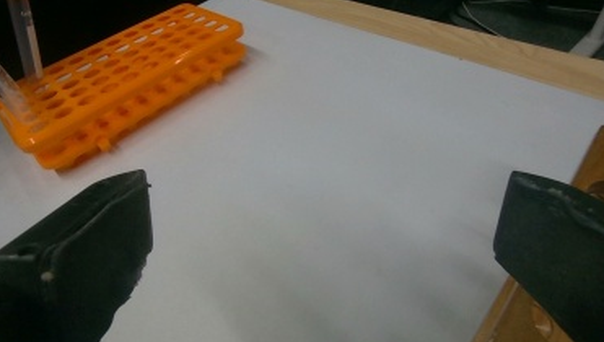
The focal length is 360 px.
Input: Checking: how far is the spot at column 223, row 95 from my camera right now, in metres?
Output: 0.37
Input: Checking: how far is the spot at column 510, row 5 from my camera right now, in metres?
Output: 1.67
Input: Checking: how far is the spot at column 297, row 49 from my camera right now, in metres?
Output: 0.42
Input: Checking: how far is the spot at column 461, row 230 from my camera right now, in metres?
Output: 0.24
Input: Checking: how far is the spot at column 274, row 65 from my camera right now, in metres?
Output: 0.40
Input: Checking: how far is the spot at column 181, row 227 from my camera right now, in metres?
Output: 0.26
